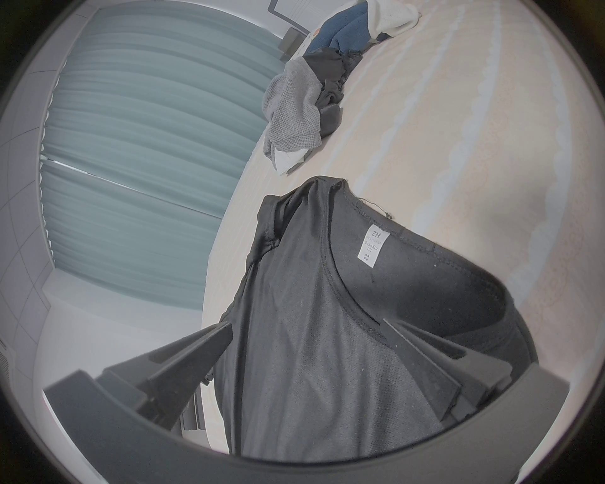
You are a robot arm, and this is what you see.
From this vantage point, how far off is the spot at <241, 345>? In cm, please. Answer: 26.4
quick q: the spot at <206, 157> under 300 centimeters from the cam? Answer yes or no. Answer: Yes
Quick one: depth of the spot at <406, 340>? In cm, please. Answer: 6.3
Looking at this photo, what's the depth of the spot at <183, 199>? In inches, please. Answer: 50.4
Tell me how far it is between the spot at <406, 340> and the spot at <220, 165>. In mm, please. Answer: 1576
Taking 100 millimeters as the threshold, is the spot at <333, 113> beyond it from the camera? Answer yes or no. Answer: Yes
